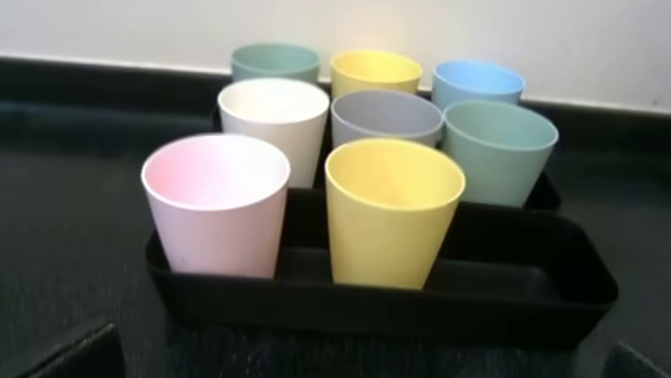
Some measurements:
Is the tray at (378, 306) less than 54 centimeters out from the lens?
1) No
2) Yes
2)

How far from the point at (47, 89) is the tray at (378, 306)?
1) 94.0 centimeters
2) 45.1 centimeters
2)

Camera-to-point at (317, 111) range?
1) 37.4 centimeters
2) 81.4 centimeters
1)

